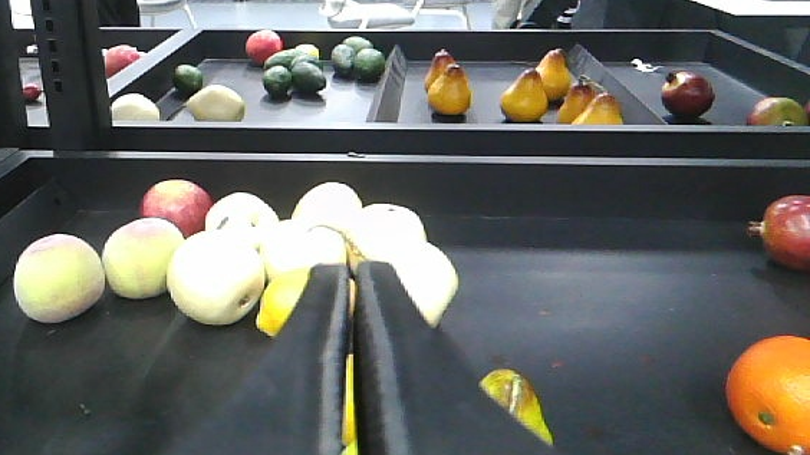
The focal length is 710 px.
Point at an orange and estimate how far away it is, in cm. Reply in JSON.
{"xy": [770, 392], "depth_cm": 47.3}
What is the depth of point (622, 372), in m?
0.574
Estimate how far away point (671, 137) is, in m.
0.925
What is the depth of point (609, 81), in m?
1.295
